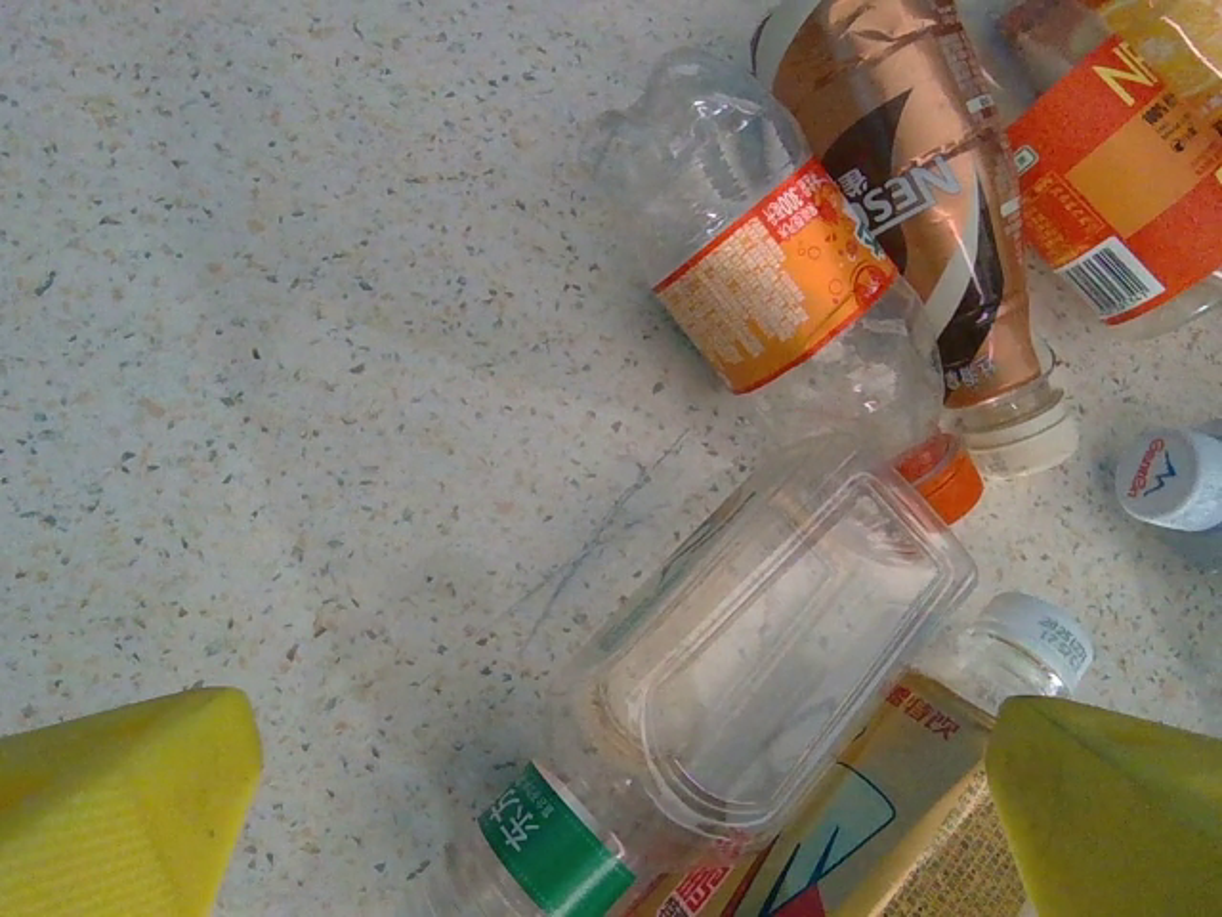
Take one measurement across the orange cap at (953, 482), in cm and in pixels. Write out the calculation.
Actual span ≈ 2.5 cm
Edge pixels: (920, 445), (974, 505)
Span in the image = √((974 − 920)² + (505 − 445)²) = 81 px
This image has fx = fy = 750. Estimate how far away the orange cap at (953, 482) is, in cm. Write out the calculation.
Depth = focal length × actual span / span in the image = 750 × 2.5 / 81 = 23.1 cm
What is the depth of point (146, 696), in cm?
19.3
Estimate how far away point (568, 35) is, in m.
0.253
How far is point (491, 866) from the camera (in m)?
0.169
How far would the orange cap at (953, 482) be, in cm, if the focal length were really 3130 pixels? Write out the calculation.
Depth = focal length × actual span / span in the image = 3130 × 2.5 / 81 = 96.6 cm
